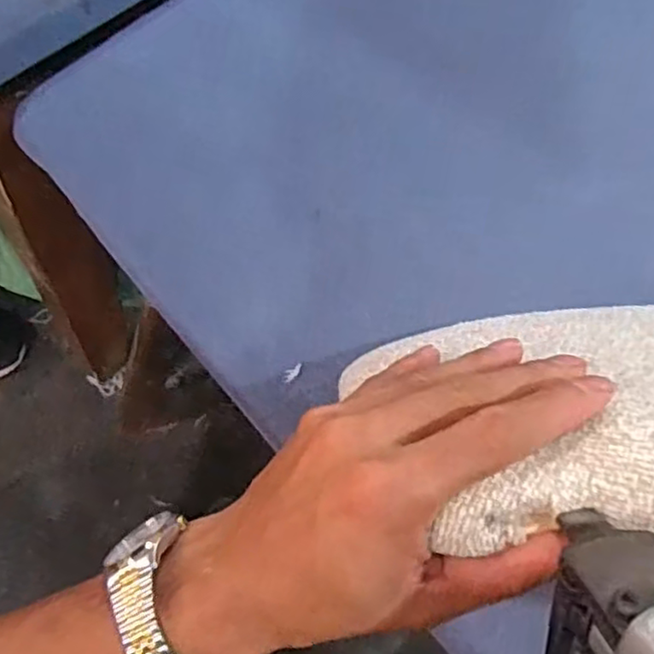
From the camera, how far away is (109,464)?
1.038 metres

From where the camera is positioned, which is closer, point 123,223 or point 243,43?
point 123,223

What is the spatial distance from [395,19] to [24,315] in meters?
0.841

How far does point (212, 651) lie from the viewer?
0.238 meters

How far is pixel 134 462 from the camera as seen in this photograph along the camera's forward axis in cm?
105.7

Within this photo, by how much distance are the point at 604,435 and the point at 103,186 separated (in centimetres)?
32.6

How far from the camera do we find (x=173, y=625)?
0.235 m

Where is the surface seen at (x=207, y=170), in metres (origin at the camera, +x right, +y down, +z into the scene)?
(-0.081, -0.105, 0.439)

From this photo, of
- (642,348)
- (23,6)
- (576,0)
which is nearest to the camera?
(642,348)

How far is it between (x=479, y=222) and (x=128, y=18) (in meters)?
0.287

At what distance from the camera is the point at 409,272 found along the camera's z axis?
43.4 centimetres

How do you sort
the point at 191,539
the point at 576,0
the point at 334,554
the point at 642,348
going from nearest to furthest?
the point at 334,554 < the point at 191,539 < the point at 642,348 < the point at 576,0

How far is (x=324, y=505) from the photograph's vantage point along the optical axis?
21.9cm

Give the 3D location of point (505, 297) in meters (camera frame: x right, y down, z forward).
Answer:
(0.107, -0.018, 0.426)

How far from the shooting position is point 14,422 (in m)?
1.071

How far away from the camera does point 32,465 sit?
104.9 centimetres

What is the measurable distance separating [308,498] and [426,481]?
0.130 feet

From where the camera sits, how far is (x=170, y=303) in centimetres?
40.9

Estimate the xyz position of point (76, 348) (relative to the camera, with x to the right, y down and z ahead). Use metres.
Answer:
(-0.433, 0.037, 1.102)

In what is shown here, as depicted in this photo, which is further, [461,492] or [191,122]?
[191,122]

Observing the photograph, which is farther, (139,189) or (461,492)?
(139,189)

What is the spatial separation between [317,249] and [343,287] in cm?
3.1

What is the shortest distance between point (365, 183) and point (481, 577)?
294mm
